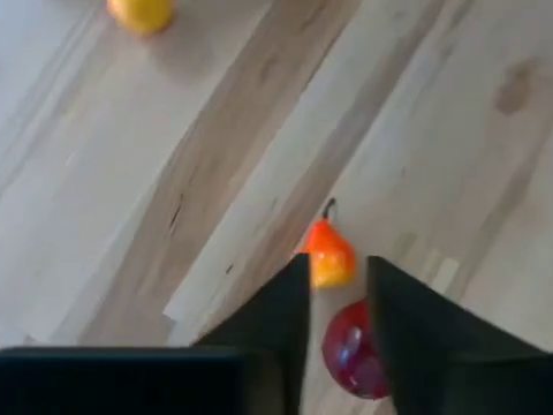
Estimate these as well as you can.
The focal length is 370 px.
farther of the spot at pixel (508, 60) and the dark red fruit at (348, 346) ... spot at pixel (508, 60)
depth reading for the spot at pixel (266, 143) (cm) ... 21.6
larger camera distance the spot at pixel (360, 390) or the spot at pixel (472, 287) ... spot at pixel (472, 287)
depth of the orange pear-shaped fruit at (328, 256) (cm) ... 18.6
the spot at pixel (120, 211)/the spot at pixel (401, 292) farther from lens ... spot at pixel (120, 211)
